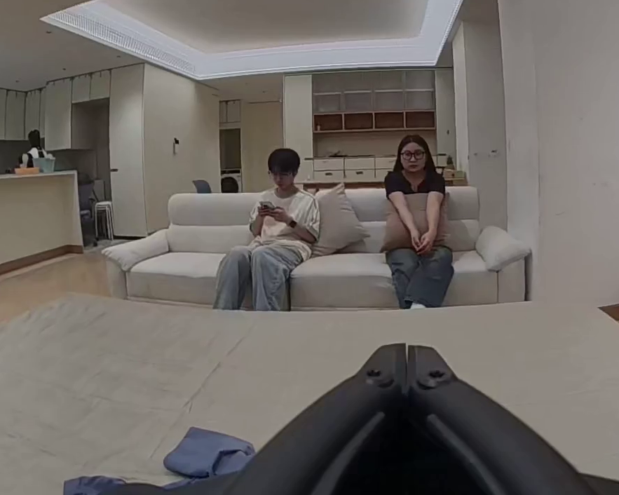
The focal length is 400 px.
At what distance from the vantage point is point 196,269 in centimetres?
251.2

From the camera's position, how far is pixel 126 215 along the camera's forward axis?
5.33 metres

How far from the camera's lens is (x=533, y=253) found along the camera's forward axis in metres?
1.86

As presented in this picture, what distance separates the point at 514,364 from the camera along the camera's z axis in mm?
816

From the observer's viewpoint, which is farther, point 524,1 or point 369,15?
point 369,15

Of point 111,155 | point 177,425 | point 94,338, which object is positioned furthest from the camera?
point 111,155

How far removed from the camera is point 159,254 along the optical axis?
2.90 metres

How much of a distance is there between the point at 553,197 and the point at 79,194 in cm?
563.9

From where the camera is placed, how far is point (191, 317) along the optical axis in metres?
1.33

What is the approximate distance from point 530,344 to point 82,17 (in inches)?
181.24

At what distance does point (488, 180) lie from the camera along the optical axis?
3636mm

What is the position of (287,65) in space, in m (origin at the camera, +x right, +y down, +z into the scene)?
(-0.418, -2.663, 5.536)

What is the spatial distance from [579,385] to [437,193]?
176.2 cm

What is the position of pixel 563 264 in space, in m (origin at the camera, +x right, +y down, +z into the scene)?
(1.299, 0.129, 1.784)

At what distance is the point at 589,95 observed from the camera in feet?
5.09

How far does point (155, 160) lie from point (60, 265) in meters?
2.09

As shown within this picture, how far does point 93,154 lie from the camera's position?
585.9cm

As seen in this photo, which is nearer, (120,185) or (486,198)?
(486,198)

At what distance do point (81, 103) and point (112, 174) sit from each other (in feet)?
4.19

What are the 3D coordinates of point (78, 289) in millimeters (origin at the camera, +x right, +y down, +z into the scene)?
(-2042, 429, 3203)

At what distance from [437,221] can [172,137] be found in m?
4.87

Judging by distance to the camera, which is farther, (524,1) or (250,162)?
(250,162)

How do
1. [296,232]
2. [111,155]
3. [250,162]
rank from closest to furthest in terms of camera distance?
[296,232] < [111,155] < [250,162]
